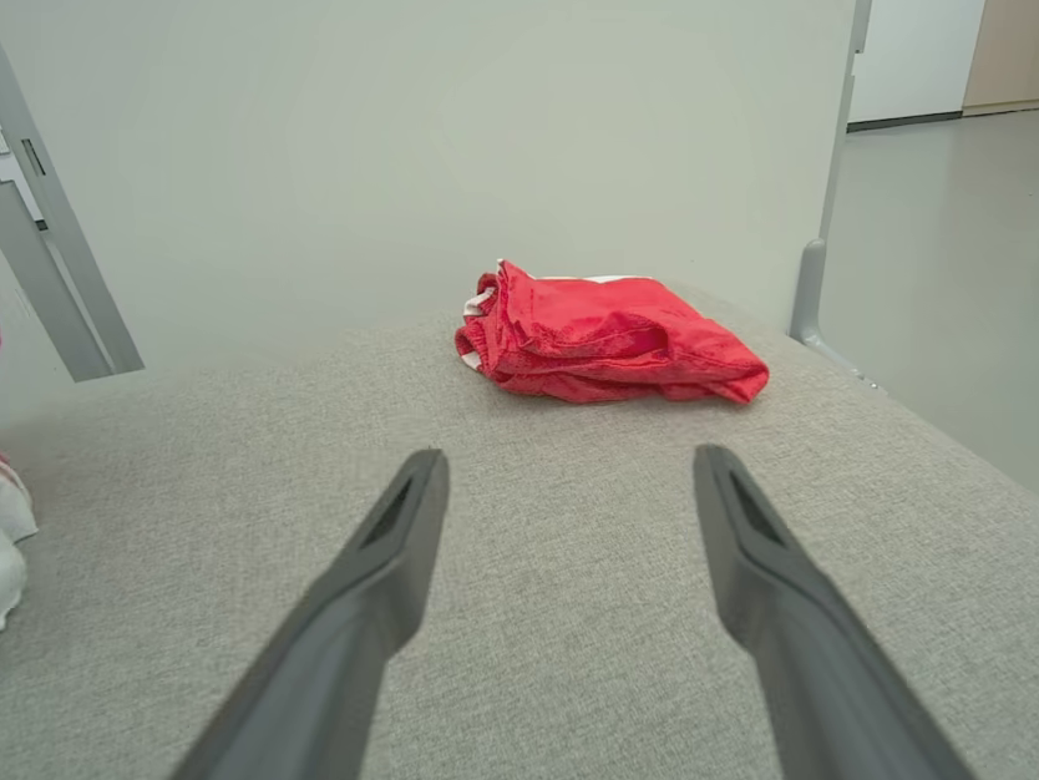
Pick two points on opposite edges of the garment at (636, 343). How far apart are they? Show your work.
Real size ≈ 17.9 cm
Edges: (464, 322), (758, 358)
Size in pixels = √((758 − 464)² + (358 − 322)²) = 296 px
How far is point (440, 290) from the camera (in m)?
0.79
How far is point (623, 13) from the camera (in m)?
0.70
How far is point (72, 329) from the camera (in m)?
0.67
